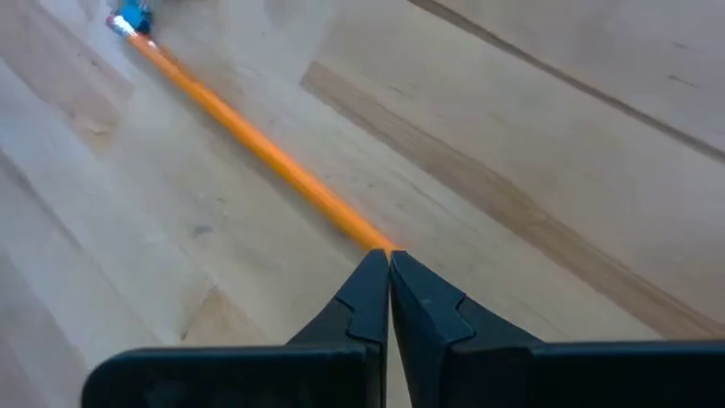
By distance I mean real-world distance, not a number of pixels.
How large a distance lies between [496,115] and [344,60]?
0.186 ft

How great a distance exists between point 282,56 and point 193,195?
0.071 m

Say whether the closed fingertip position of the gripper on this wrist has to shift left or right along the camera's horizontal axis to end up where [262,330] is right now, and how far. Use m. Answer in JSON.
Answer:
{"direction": "left", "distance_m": 0.049}

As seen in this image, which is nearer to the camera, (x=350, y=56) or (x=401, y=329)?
(x=401, y=329)

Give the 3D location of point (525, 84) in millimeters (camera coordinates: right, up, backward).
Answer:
(49, 35, -109)

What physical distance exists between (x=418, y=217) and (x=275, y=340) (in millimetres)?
75

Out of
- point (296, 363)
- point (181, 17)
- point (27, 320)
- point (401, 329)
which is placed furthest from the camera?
point (27, 320)

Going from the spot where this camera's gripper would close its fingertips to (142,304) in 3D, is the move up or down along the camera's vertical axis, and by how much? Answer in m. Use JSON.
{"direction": "down", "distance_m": 0.029}

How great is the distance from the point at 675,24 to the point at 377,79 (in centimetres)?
8.3

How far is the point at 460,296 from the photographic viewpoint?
76mm

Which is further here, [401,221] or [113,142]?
[113,142]

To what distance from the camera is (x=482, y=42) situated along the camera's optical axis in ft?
0.374

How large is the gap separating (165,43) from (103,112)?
0.171 ft

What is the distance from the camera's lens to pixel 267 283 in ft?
0.476

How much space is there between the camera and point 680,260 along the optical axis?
3.72 inches

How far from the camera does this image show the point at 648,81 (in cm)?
9.7

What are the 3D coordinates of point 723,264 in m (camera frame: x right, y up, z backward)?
(0.090, -0.015, -0.091)

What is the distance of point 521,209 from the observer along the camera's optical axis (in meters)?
0.109

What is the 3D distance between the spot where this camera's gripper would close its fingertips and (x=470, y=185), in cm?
3.4

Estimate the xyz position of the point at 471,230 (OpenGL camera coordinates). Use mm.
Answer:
(35, -9, -115)

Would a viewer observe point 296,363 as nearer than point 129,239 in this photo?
Yes

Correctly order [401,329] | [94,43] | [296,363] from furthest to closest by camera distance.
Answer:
[94,43] → [401,329] → [296,363]

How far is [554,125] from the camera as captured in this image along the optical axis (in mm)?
106

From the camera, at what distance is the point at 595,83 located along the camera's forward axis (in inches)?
4.02

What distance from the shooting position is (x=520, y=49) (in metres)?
0.110

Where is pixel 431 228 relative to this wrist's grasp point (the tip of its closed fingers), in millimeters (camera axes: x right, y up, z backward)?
(12, 10, -11)
